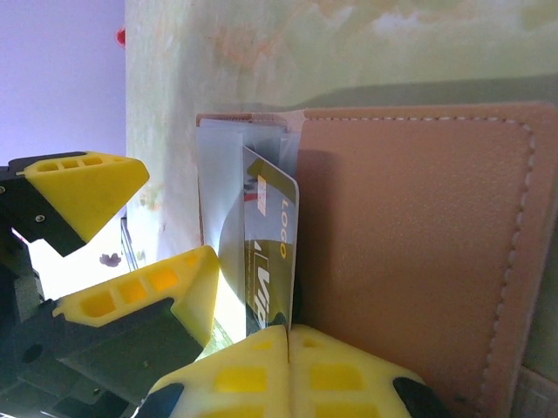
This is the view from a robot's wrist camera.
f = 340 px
I'm wondering how far the credit card at 272,253 is from the card holder at 410,244. I need it in cm. 4.4 cm.
What distance is there between the surface at 424,98 and the surface at 407,57 (cm)? 1.1 cm.
The surface at 469,16 to the surface at 394,286, how far (cm)? 5.4 cm.
Which is closer to where the photo was taken from, the card holder at 410,244 or the credit card at 272,253? The card holder.
Range to the surface at 91,372 (cm)? 11.1 cm.
From where the camera sits, does the surface at 407,57 lie nearer than the surface at 112,353? Yes.
From the camera's point of view, which is nearer: the surface at 217,81 or the surface at 424,98? The surface at 424,98.
The surface at 469,16 — depth (cm)? 6.1 cm.
